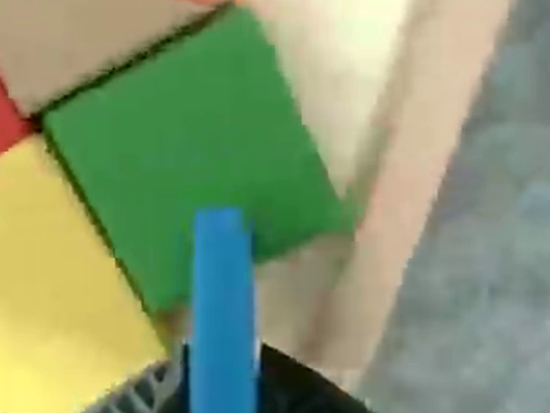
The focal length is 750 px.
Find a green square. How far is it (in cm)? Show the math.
Pixel: (202, 137)
Edges: (96, 224), (297, 113)
Size in pixels = sqrt((297 - 96)**2 + (224 - 113)**2) = 230 px
Real size ~ 3.6 cm
Distance = focal length * real size / size in pixels = 750 * 3.6 / 230 = 11.7 cm
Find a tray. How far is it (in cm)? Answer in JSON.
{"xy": [455, 72], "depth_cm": 11.2}
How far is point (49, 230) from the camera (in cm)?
11.9
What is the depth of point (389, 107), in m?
0.118
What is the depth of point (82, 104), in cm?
11.3
